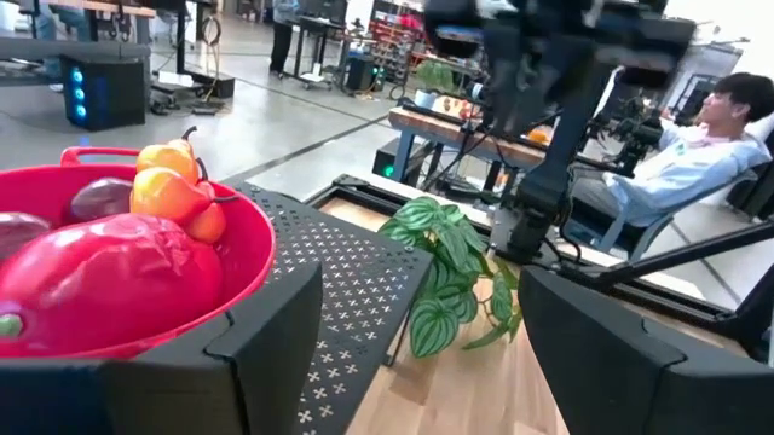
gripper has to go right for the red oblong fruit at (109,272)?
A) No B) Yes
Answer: A)
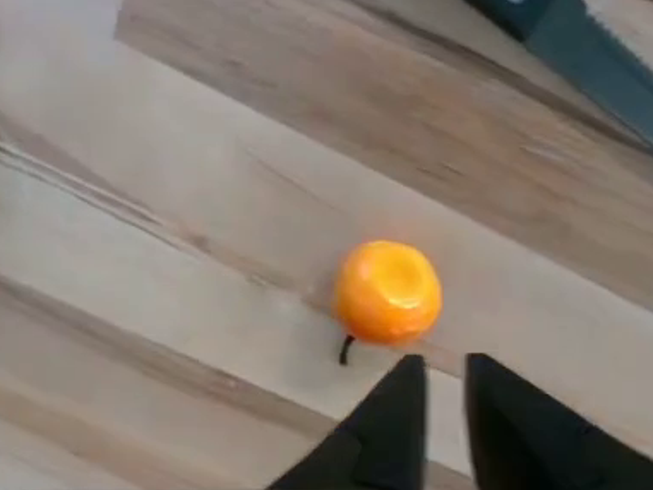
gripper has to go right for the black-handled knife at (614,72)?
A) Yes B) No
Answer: A)
